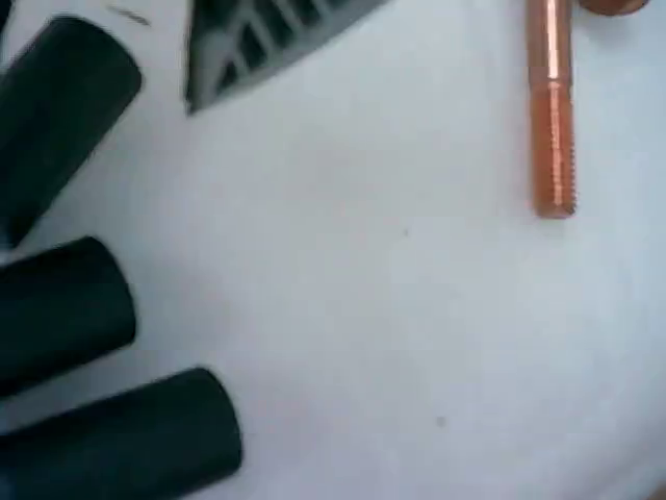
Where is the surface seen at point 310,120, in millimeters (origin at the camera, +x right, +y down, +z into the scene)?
(-5, -37, 145)

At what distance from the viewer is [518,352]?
15.2cm

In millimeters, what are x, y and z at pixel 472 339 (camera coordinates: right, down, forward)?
(47, 31, 153)

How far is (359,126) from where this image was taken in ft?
0.485

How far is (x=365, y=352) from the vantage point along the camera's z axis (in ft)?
0.482

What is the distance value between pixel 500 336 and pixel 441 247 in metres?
0.034

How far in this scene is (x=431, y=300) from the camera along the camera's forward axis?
15.1cm

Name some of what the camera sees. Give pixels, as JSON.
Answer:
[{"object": "sleeves", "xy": [62, 313]}]

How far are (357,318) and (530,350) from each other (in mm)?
57

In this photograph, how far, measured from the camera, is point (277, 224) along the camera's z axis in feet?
0.465

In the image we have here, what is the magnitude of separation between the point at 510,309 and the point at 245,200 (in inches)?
3.57

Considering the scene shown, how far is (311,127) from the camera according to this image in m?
0.145

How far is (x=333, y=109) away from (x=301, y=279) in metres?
0.053

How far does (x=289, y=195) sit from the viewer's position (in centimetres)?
14.3

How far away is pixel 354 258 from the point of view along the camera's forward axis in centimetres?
14.6
